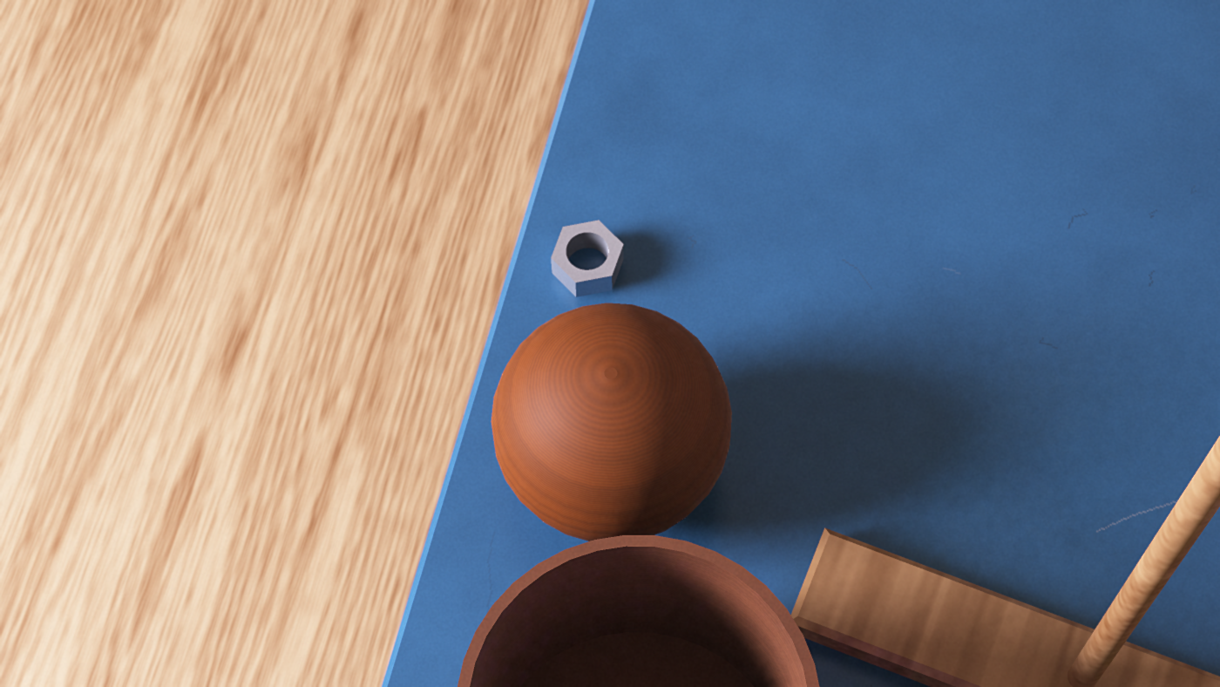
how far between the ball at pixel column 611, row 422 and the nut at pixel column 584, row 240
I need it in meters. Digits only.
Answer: 0.104
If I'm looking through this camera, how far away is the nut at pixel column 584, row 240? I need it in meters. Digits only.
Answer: 0.656
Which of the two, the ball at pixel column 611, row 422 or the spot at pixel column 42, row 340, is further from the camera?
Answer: spot at pixel column 42, row 340
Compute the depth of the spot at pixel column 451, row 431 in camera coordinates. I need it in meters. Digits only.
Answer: 1.512
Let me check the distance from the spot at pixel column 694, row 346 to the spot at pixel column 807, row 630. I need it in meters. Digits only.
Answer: 0.086
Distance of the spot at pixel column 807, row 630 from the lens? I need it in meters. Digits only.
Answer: 0.600
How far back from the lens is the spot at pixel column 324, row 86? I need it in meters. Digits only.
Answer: 1.633
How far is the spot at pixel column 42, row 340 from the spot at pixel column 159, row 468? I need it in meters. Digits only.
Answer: 0.135
